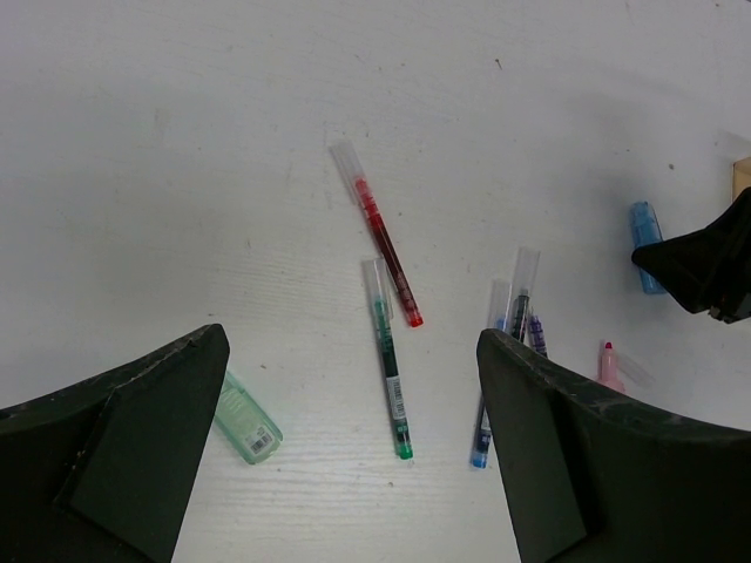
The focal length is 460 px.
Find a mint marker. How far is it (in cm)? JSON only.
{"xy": [247, 420], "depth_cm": 28.4}
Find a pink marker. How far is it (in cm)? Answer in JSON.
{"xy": [610, 364], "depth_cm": 38.9}
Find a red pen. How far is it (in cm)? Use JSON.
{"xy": [381, 248], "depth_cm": 33.0}
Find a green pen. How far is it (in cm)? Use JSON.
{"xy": [387, 366], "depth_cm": 32.1}
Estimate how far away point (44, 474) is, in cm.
6.7
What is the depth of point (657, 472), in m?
0.058
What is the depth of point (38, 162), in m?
0.269
